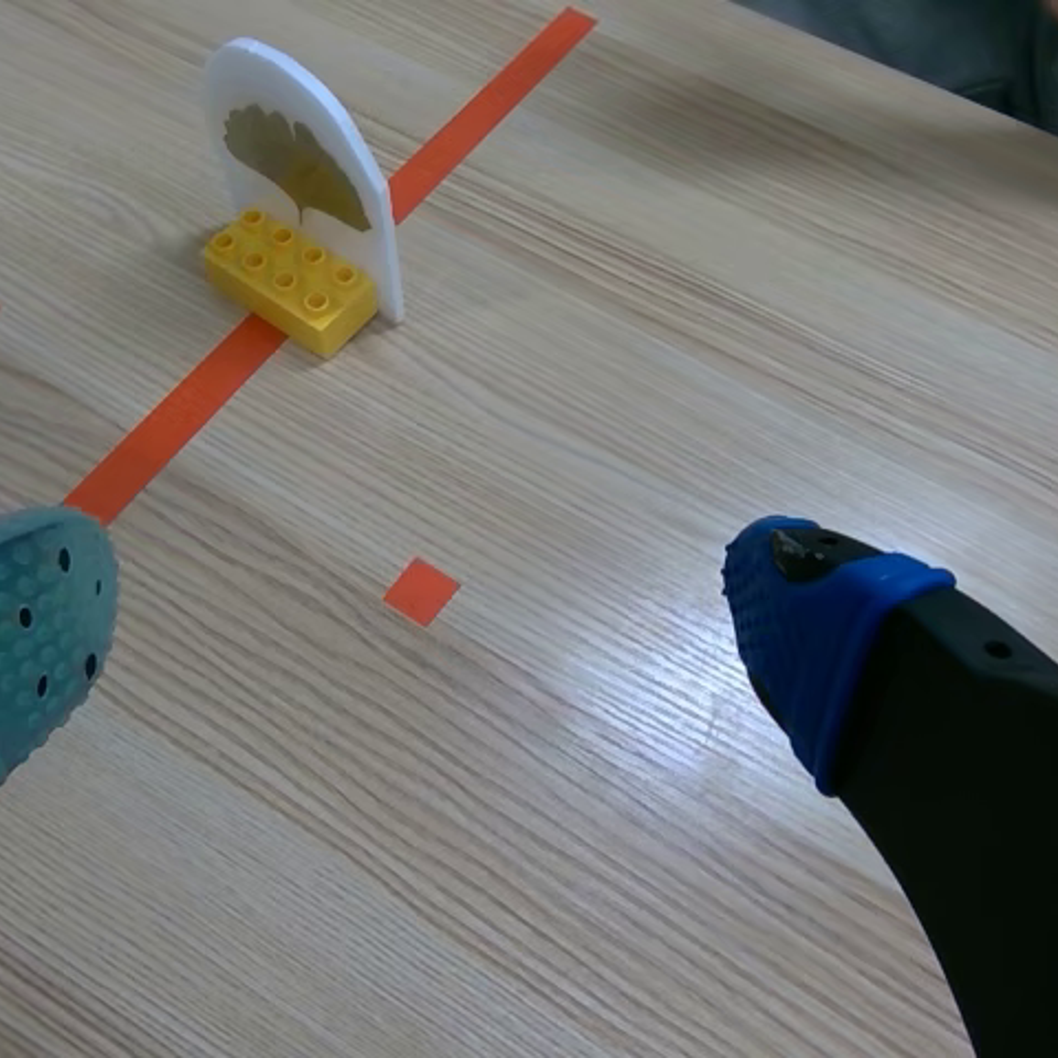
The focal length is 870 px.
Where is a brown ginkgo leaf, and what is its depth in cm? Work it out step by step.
Position in the image: (305, 168)
Edge pixels: (238, 108), (360, 230)
Apparent size = √((360 − 238)² + (230 − 108)²) = 173 px
Real size ≈ 5.8 cm
Depth = focal length × real size / apparent size = 870 × 5.8 / 173 = 29.2 cm
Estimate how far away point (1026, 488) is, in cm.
34.5
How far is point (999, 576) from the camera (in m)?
0.325
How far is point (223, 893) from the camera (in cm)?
25.3
